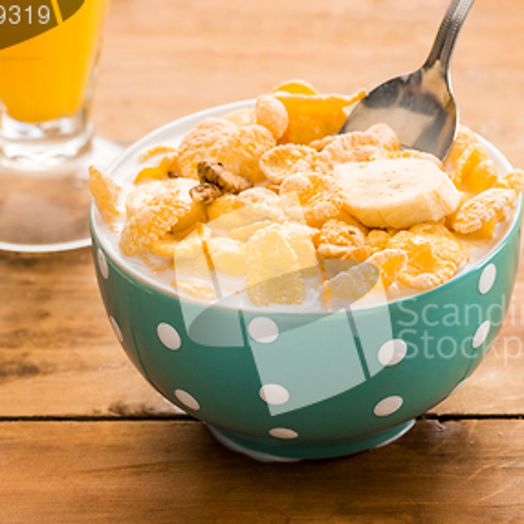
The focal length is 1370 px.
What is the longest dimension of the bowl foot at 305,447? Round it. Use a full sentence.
From one end to the other, the bowl foot at 305,447 is roughly 6 cm.

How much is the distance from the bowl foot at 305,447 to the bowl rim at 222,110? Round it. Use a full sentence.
Between the bowl foot at 305,447 and the bowl rim at 222,110, the distance is 11 cm.

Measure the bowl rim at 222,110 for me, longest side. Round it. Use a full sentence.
Physically, the bowl rim at 222,110 is about 13 cm in length.

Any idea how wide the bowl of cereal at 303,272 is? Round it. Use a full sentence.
The breadth of the bowl of cereal at 303,272 is about 12 cm.

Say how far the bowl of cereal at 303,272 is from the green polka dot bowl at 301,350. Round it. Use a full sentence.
A string stretched from the bowl of cereal at 303,272 to the green polka dot bowl at 301,350 would measure 2 cm.

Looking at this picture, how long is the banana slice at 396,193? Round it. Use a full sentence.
At its longest, the banana slice at 396,193 measures roughly 3 cm.

